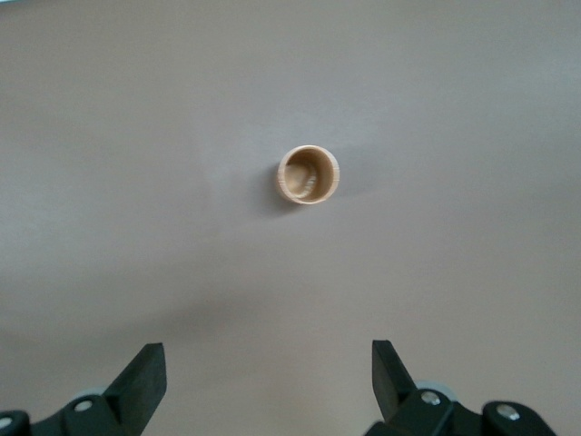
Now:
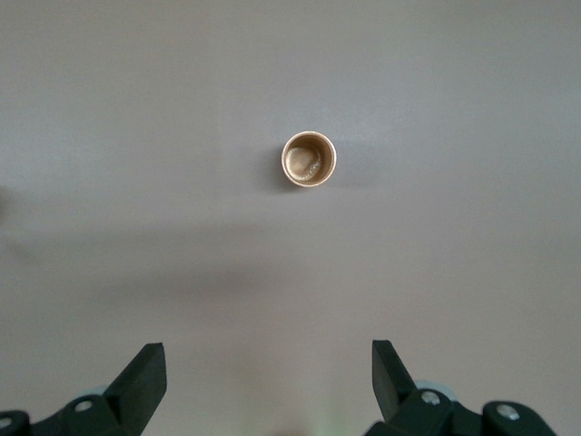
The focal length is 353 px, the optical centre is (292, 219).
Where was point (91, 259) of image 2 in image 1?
[89, 327]
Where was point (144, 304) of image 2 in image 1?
hidden
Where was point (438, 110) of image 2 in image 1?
[422, 100]
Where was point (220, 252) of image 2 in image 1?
[228, 290]
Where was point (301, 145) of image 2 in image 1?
[294, 162]
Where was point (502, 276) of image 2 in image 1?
[517, 253]
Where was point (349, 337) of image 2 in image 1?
hidden
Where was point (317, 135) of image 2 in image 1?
[312, 149]
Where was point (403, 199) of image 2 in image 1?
[406, 196]
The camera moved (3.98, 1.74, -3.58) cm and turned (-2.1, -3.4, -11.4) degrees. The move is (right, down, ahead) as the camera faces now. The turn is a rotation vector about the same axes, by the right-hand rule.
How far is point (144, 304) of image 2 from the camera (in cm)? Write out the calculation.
In image 1: hidden, so can't triangulate
Depth by eye ≈ 65.3 cm
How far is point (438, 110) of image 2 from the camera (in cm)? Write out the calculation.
In image 1: (422, 100)
Lens distortion: small
Without the rotation = (422, 100) rotated by (2.1, 3.4, 11.4) degrees = (471, 114)
Parallax in x = 471 - 438 = 33 px
Pixels from centre = 471 - 292 = 179 px
Depth = (focal length · move right - pixels from centre · move ahead) / parallax = (353 · 3.98 - 179 · (-3.58)) / 33 = (1404.94 - (-640.82)) / 33 = 2045.76 / 33 = 62.0 cm
